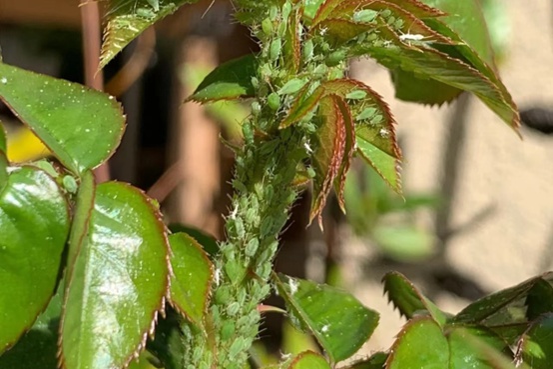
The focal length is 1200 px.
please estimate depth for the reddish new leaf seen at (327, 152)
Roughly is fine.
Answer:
14cm
